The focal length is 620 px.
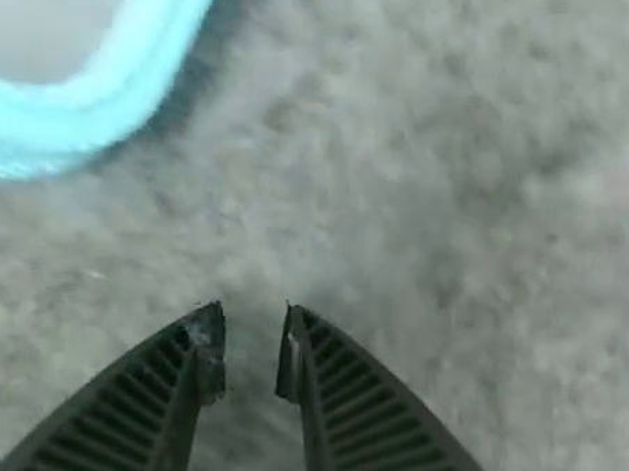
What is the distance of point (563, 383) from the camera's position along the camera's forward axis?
0.170 m

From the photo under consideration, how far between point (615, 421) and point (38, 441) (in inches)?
5.86

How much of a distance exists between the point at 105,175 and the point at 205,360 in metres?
0.054

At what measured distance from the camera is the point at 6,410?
0.136 metres

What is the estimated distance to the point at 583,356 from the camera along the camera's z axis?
0.172 meters

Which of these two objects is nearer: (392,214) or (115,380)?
(115,380)

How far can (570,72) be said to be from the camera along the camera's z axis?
175mm

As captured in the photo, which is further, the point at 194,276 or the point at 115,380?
the point at 194,276

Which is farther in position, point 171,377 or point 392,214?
point 392,214

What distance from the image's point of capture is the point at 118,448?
3.57 inches

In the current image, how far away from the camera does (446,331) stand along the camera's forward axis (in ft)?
0.532

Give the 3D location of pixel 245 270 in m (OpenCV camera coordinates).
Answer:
(-0.017, 0.009, 0.151)

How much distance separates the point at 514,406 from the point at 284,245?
0.073 metres

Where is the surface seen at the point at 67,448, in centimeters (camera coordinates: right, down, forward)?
(-3.6, 3.1, 8.9)

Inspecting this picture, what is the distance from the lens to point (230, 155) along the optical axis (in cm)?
15.1

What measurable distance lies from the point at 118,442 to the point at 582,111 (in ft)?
0.483

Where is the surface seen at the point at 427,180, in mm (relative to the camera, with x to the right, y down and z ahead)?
(29, -14, 164)

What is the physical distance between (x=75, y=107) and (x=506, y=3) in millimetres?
119

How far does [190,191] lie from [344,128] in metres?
0.042

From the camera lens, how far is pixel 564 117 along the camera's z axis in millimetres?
174

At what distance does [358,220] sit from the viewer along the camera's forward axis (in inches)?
6.24
